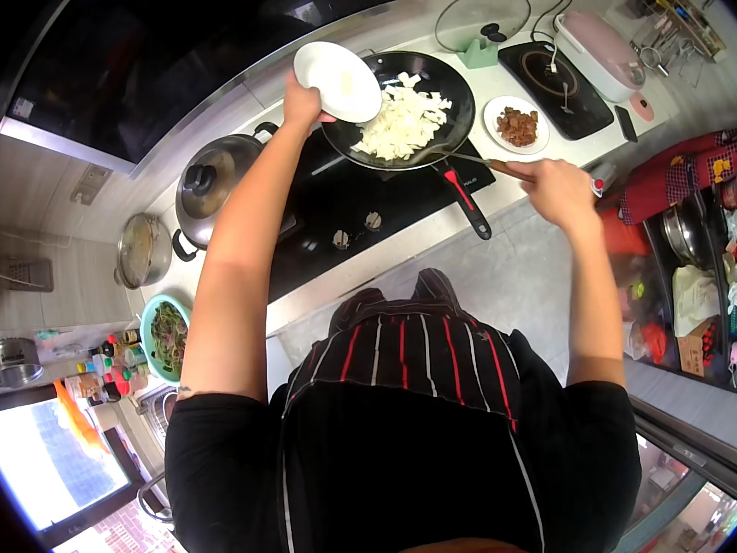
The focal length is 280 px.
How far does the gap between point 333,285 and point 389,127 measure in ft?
1.380

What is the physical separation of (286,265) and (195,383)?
84.7 cm

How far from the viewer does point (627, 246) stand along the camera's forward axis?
103.5 cm

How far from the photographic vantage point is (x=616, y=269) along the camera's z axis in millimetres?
1113

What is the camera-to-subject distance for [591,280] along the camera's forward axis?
0.842 feet

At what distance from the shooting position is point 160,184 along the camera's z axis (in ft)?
2.252

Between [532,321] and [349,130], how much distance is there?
1.332 metres

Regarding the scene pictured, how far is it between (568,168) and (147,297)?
128.2cm

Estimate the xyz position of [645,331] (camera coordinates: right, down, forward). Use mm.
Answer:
(1580, 329, 1005)

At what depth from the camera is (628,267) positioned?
107.2 centimetres

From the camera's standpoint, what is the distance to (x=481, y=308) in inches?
55.77

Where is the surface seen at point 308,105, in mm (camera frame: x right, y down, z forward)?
(-93, -254, 360)

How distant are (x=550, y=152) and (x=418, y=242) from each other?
49.1 centimetres

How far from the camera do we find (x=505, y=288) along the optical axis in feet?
4.477

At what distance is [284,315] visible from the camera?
0.736 m

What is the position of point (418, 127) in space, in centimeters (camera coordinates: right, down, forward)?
(11.8, -36.4, 61.4)

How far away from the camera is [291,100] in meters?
0.355
